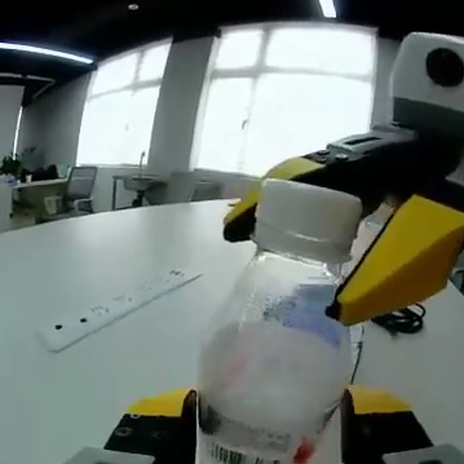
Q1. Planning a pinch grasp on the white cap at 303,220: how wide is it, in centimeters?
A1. 1.9 centimeters.

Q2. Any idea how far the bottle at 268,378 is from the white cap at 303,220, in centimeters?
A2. 4.5 centimeters.

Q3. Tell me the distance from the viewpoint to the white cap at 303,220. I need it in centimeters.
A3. 6.9 centimeters.

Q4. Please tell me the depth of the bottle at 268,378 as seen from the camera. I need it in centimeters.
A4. 7.3 centimeters.

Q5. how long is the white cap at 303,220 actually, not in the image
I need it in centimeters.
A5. 2.8 centimeters.

